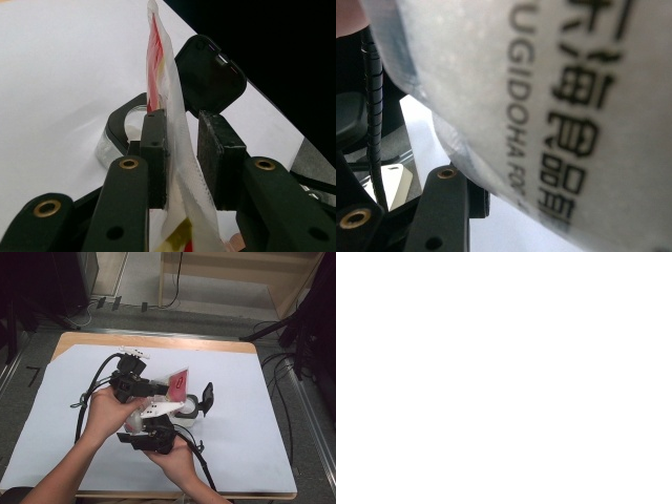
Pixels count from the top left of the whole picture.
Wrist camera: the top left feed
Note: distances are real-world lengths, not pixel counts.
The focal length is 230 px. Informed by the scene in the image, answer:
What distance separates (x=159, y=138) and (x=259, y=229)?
4.4cm

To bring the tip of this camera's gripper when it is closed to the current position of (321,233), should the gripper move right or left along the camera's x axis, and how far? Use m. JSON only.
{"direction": "right", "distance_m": 0.028}

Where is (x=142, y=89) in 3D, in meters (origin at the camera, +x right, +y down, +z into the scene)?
(-0.041, -0.057, 0.356)

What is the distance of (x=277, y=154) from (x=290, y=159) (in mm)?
31

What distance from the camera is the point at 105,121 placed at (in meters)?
0.306

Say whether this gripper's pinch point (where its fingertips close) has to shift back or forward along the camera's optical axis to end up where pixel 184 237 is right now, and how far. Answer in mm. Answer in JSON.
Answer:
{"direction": "back", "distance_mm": 34}

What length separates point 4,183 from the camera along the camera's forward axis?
8.94 inches

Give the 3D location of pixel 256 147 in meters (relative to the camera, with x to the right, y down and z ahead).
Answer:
(0.154, 0.037, 0.402)

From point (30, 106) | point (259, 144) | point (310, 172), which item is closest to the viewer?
point (30, 106)

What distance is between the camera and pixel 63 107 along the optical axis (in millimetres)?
290

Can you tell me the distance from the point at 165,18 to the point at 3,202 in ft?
1.349

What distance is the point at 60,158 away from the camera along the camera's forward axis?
0.857ft

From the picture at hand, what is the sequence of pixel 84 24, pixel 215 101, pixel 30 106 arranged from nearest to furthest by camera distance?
pixel 215 101 < pixel 30 106 < pixel 84 24

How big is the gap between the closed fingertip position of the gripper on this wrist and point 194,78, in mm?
127

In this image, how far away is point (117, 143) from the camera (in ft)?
0.707

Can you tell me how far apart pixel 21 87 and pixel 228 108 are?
0.322m

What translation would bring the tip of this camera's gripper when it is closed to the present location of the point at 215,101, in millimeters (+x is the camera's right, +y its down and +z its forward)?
(41, -26, 115)

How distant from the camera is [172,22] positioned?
46.3 cm

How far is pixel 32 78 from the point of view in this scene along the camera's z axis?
28.9 centimetres

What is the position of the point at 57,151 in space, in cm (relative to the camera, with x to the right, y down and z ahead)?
(-13.0, 3.0, 26.3)

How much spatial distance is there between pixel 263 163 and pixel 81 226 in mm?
60

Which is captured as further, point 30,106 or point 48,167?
point 30,106

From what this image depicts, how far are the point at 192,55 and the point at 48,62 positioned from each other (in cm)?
21.0

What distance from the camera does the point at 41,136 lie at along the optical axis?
262mm

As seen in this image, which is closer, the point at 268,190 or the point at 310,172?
the point at 268,190

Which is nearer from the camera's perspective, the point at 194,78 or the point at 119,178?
the point at 119,178

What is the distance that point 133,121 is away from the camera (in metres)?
0.231
